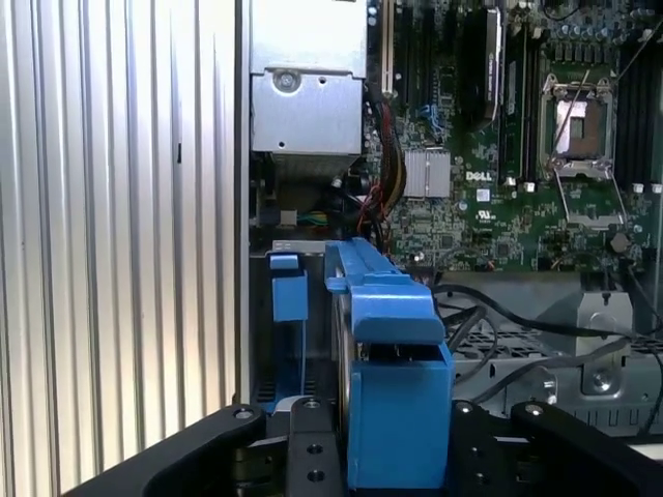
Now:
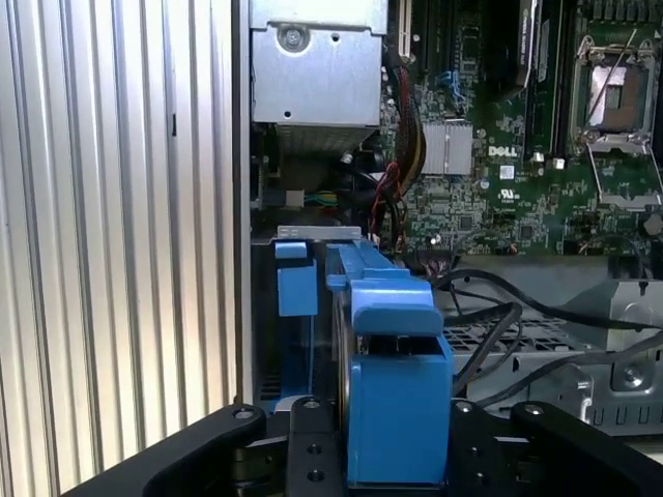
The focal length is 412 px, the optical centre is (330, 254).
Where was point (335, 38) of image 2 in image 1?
[322, 81]
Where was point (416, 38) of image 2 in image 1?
[398, 77]
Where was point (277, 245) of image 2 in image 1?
[272, 258]
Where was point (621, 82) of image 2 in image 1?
[582, 114]
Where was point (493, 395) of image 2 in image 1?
[473, 398]
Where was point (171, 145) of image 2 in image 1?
[176, 171]
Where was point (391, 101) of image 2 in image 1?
[375, 132]
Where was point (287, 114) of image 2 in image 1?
[281, 144]
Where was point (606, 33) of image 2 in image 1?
[567, 72]
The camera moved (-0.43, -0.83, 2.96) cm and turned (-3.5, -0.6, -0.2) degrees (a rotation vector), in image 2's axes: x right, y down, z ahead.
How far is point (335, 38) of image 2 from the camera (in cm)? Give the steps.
Same point in image 1: (322, 81)
Lens distortion: small
With the camera's turn undone = (322, 81) rotated by (3.5, 0.6, 0.2) degrees = (327, 51)
Disparity in y = 51 - 38 = 13 px
Pixels from centre = 51 - 254 = -203 px
Depth = (focal length * move down - pixels from centre * move ahead) / disparity = (412 * (-0.83) - (-203) * 2.96) / 13 = (-341.96 - (-600.88)) / 13 = 258.92 / 13 = 19.9 cm
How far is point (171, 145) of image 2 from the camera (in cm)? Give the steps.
Same point in image 1: (176, 171)
Lens distortion: small
With the camera's turn undone = (176, 171) rotated by (3.5, 0.6, 0.2) degrees = (179, 144)
Disparity in x = 179 - 171 = 8 px, too small to triangulate
Depth by eye: about 34.6 cm
